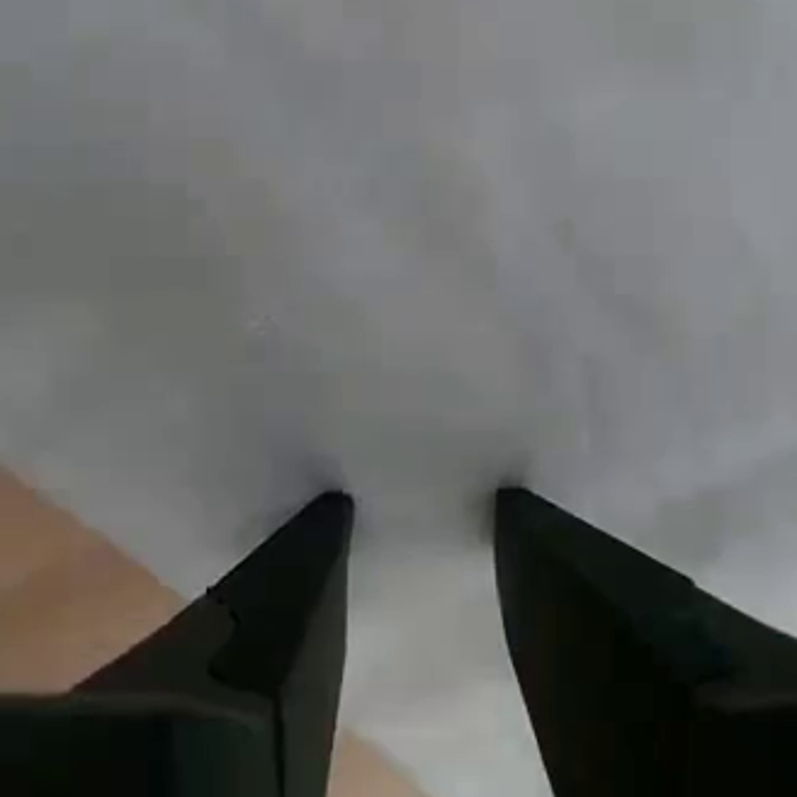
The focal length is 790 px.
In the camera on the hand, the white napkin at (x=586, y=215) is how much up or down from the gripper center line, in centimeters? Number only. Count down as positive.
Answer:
-4.4
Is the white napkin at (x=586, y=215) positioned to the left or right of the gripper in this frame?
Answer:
right
